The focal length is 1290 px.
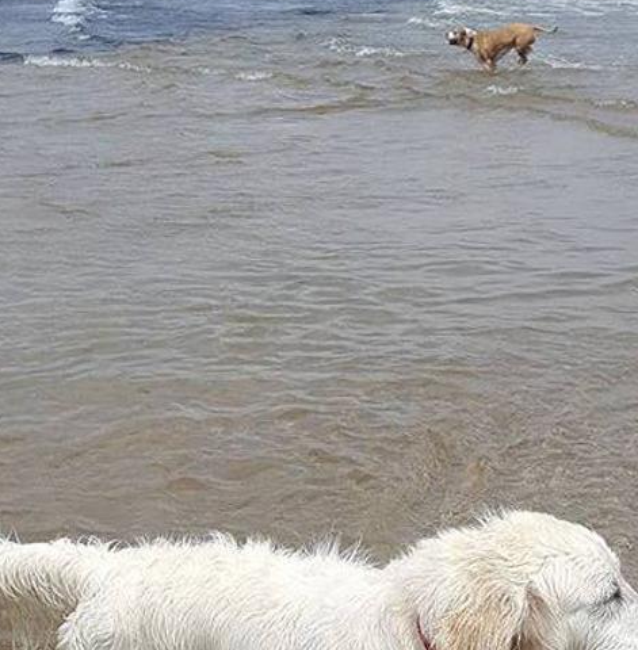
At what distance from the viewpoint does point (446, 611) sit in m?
3.20

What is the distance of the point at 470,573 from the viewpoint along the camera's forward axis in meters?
3.24

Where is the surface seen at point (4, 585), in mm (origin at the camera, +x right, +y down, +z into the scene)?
(-1010, 837, 4111)

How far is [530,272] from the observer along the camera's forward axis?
10.2 metres

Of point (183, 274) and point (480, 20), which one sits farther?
point (480, 20)

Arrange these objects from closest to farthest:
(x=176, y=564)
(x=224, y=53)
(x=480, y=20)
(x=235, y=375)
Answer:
(x=176, y=564)
(x=235, y=375)
(x=224, y=53)
(x=480, y=20)

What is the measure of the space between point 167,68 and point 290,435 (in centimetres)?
1933

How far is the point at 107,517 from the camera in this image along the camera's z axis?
6.14 m

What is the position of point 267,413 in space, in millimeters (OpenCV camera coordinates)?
(-295, 509, 7387)

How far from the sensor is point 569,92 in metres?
21.0

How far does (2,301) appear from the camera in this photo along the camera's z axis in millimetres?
9528

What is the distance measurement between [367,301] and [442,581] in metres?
6.30

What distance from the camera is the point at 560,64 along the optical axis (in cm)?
2513

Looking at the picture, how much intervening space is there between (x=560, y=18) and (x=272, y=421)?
32.6 metres

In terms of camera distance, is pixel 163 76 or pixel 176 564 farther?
pixel 163 76

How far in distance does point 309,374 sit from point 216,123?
419 inches

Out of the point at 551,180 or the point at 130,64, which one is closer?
the point at 551,180

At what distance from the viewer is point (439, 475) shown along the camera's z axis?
659 centimetres

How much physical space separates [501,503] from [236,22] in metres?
33.9

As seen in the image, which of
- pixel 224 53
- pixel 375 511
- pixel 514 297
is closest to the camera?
pixel 375 511

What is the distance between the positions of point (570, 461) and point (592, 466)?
13cm

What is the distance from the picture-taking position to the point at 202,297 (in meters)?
9.60

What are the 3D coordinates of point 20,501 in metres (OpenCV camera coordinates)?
(-1.46, 0.87, 6.30)
